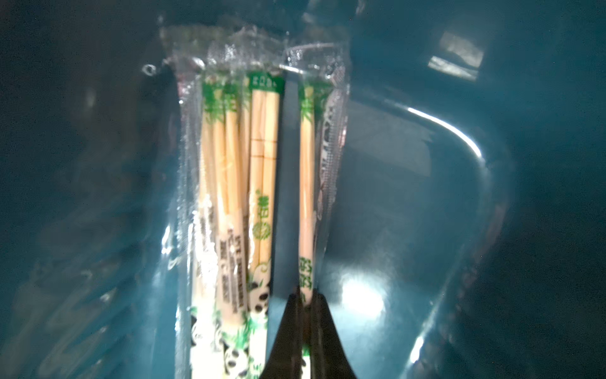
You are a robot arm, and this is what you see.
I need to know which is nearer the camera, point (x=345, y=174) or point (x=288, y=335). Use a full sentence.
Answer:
In the depth comparison of point (x=345, y=174) and point (x=288, y=335), the closer one is point (x=288, y=335).
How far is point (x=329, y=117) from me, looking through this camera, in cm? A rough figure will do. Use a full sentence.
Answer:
Seen from the camera, point (x=329, y=117) lies at a depth of 8 cm.
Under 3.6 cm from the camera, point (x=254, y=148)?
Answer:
no
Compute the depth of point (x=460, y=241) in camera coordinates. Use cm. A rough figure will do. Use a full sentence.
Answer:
Point (x=460, y=241) appears at a camera distance of 9 cm.
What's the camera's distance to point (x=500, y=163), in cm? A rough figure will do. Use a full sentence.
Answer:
From the viewpoint of this photo, point (x=500, y=163) is 8 cm away.
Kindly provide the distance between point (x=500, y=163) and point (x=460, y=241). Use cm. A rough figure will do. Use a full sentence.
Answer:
The Euclidean distance from point (x=500, y=163) to point (x=460, y=241) measures 3 cm.
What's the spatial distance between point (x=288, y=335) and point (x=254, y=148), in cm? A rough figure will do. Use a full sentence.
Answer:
The distance of point (x=288, y=335) from point (x=254, y=148) is about 6 cm.
